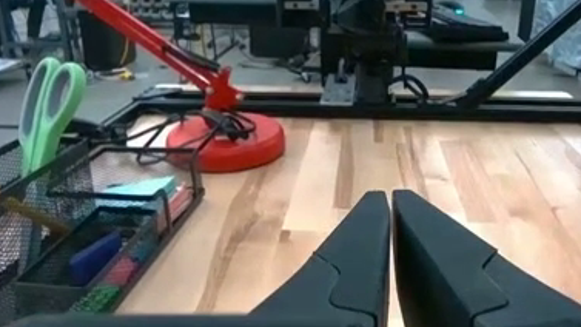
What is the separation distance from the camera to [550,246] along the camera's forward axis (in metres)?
0.40

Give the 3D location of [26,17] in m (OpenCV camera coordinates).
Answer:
(-1.996, -1.117, 3.942)

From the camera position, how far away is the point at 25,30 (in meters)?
3.93

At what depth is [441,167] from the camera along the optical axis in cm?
52.9

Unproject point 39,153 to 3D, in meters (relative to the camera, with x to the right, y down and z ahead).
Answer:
(-0.172, -0.008, 0.365)

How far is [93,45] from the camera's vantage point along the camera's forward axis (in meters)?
3.58

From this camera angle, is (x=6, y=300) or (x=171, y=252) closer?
(x=6, y=300)

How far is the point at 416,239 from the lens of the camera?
82mm

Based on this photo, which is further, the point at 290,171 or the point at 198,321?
the point at 290,171

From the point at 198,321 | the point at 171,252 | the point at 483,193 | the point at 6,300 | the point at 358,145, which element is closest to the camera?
the point at 198,321

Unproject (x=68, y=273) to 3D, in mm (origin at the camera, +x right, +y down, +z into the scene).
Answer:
(-148, 73, 360)

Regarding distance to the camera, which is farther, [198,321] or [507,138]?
[507,138]

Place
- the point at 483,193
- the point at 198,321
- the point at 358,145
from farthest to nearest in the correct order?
1. the point at 358,145
2. the point at 483,193
3. the point at 198,321

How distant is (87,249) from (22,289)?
53mm

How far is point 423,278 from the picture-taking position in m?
0.08

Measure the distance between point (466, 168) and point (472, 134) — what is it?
99 millimetres

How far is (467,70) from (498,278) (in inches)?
27.92

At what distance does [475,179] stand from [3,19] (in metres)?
3.97

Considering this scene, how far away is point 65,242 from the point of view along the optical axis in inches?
14.35

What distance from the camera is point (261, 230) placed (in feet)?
1.43

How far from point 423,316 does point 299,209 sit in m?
0.38

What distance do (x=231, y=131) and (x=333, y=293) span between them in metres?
0.49

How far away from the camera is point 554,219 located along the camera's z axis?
17.02 inches
